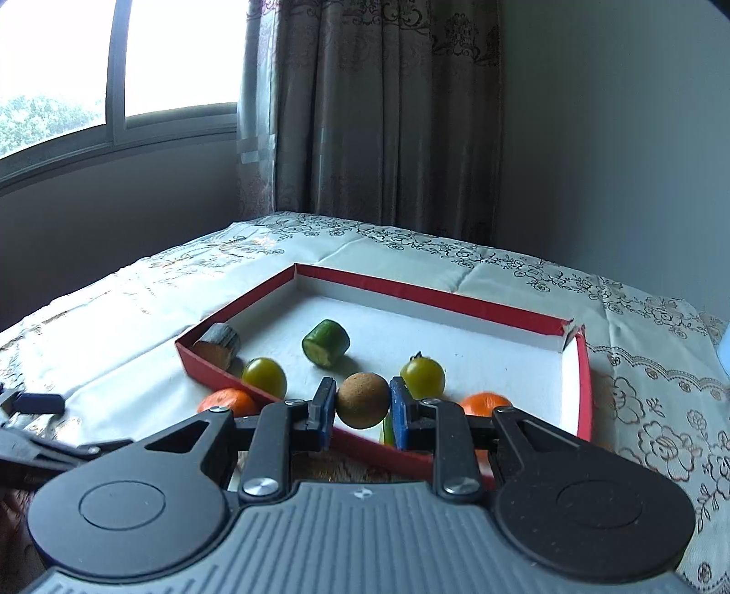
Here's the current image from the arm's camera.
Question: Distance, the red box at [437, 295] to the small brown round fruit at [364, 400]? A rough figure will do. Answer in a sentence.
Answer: That's roughly 24 cm.

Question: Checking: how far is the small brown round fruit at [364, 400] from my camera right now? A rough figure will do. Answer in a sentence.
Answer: I'd say 12 cm.

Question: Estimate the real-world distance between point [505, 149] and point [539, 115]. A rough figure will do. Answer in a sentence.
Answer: I get 20 cm.

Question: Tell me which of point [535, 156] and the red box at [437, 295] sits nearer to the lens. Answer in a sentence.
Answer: Pretty sure it's the red box at [437, 295].

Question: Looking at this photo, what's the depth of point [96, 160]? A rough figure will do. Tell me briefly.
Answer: Close to 65 cm.

